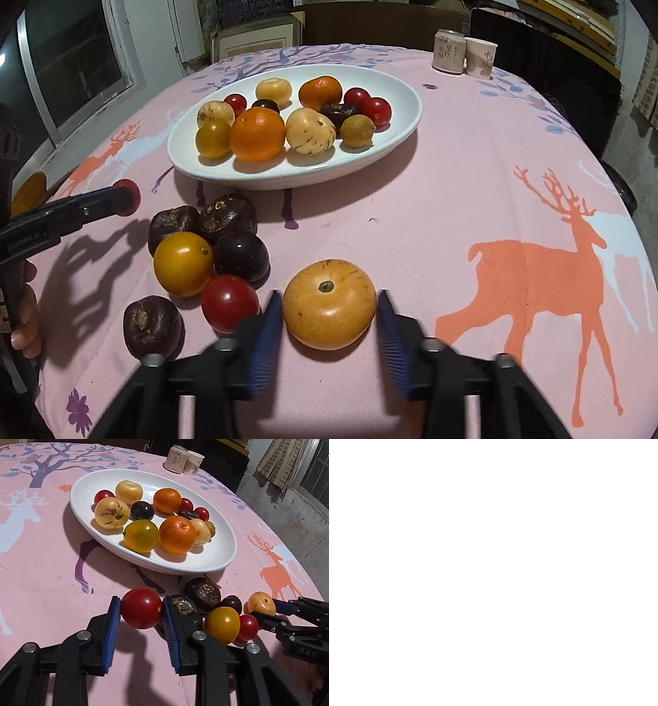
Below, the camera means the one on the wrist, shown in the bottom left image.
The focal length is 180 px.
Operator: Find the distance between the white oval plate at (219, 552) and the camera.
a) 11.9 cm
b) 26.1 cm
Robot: b
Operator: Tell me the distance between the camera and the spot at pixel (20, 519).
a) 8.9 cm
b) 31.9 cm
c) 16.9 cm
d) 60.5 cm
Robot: c
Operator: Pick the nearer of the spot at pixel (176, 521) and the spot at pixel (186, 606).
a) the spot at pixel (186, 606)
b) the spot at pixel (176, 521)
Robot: a
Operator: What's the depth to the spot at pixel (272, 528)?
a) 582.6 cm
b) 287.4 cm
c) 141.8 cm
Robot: c
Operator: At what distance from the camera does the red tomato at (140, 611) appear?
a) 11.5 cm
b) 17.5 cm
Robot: a
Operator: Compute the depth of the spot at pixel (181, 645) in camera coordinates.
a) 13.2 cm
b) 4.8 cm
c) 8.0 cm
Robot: c
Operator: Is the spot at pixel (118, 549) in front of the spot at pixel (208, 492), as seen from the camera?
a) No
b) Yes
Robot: b
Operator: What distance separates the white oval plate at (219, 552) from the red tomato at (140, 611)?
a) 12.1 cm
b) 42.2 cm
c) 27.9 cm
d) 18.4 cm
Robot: d
